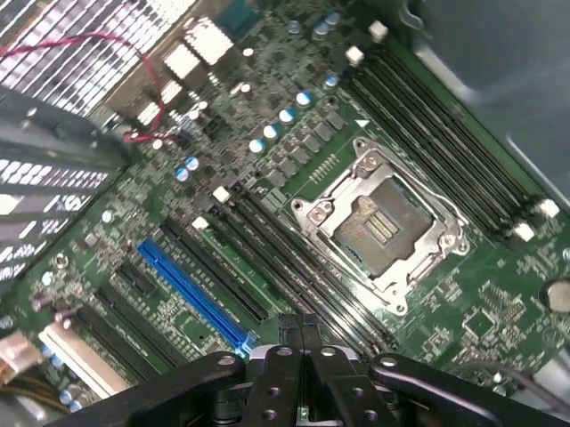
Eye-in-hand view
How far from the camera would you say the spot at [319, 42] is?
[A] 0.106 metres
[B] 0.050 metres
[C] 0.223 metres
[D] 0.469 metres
[C]
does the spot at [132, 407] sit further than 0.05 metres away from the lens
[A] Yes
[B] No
[A]
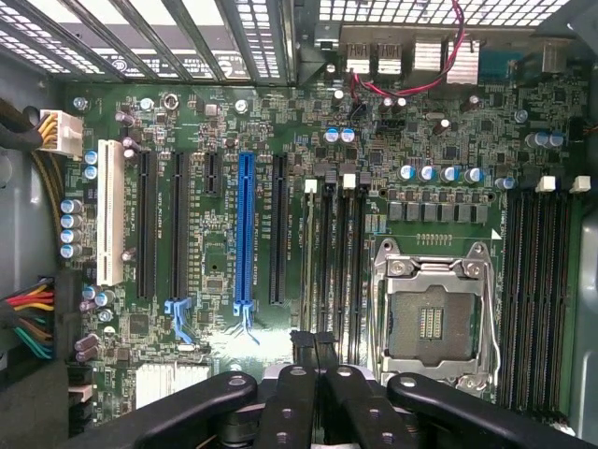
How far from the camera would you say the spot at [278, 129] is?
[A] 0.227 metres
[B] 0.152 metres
[A]
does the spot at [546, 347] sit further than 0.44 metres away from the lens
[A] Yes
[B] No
[B]
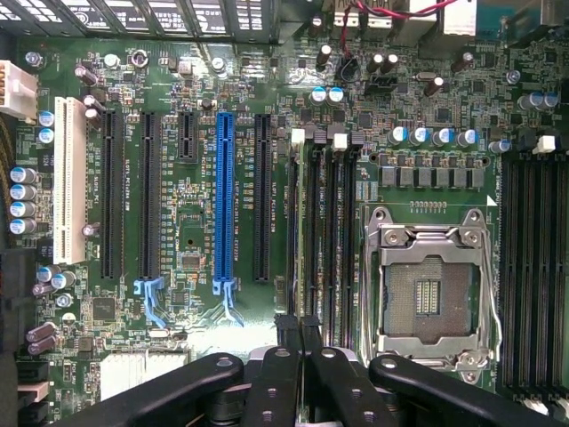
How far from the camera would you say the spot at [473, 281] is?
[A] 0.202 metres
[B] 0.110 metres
[A]
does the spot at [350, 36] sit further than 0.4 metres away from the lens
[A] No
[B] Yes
[A]
